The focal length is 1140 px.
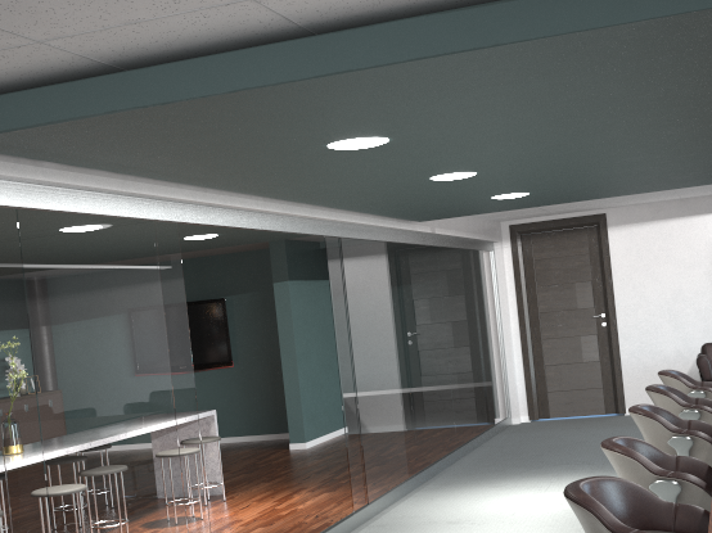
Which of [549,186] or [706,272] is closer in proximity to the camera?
[549,186]

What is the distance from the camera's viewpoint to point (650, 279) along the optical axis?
11.9 m

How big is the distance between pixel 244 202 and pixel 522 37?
3.06 metres

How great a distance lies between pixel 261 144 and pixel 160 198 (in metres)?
0.99

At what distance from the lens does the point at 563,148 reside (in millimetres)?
5369

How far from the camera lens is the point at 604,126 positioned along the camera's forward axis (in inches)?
189

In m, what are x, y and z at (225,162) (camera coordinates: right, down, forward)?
(-0.53, -0.42, 4.69)

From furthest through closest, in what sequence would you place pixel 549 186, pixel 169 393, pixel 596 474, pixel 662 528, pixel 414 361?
pixel 414 361 > pixel 596 474 > pixel 549 186 > pixel 169 393 > pixel 662 528

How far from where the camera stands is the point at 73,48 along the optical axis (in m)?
3.27

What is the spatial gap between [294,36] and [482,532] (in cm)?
406

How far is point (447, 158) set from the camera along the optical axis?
531 centimetres

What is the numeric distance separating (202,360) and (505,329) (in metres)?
3.65

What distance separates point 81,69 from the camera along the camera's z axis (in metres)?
3.54

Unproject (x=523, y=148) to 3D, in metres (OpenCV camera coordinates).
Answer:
(0.76, -0.54, 5.22)

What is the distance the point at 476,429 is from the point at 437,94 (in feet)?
24.1

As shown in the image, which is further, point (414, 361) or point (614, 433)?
point (614, 433)

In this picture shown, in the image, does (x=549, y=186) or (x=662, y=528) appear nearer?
(x=662, y=528)

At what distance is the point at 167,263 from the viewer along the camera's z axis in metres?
5.27

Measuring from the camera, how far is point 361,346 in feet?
25.4

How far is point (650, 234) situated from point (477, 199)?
4.85m

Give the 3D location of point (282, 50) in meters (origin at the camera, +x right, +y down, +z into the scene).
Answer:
(-0.21, -0.61, 3.27)

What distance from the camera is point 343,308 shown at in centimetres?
751

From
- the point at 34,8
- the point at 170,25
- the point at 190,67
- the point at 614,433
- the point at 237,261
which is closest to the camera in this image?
the point at 34,8
